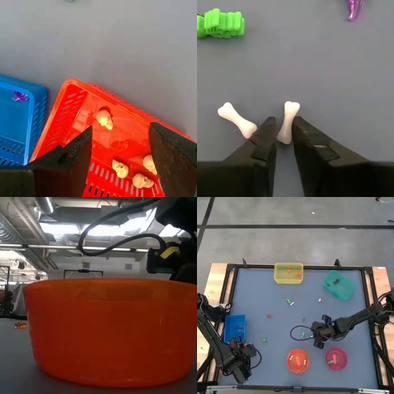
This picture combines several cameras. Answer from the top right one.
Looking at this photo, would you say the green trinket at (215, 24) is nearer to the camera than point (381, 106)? Yes.
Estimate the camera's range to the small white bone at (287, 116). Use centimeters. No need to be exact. 10cm.
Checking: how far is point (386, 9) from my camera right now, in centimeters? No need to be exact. 12cm.
